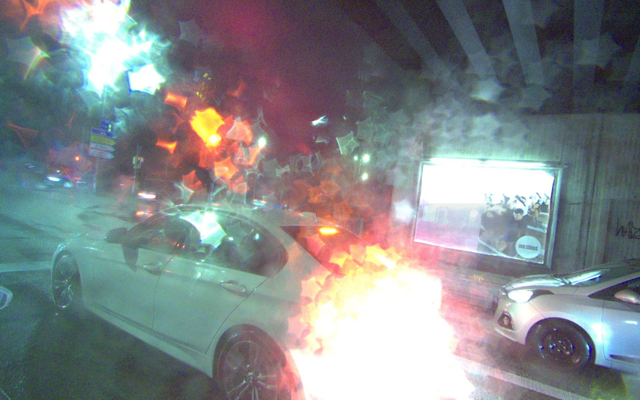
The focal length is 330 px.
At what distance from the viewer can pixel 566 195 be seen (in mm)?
8993

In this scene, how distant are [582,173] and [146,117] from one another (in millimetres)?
59903

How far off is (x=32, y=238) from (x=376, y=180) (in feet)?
47.4

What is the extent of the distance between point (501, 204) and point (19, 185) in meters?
25.6

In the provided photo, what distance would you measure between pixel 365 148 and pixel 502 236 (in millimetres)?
27145

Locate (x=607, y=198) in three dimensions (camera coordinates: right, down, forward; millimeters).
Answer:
(7459, -267, 8587)

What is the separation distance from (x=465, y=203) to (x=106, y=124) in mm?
25786

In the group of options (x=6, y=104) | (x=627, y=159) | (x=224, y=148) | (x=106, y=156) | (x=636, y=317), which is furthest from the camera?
(x=6, y=104)

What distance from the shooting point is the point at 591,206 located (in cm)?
876

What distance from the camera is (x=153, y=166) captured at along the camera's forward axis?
54.8 metres

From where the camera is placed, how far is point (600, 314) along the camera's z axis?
3762mm

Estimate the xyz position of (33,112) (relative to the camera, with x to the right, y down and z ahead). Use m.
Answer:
(-47.93, -15.52, 54.80)

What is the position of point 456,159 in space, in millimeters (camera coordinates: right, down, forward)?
(4023, -1428, 9804)

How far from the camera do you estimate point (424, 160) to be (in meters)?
10.8

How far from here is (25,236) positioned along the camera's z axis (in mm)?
7426

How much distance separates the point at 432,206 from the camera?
10585 mm

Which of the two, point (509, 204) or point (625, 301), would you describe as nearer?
point (625, 301)

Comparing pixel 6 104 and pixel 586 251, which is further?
pixel 6 104

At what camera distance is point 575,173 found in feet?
29.3

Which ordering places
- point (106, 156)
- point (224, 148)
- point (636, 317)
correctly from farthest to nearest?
1. point (106, 156)
2. point (224, 148)
3. point (636, 317)

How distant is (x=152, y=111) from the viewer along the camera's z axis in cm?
5659

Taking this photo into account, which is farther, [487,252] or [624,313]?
[487,252]

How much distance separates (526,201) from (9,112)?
69277mm
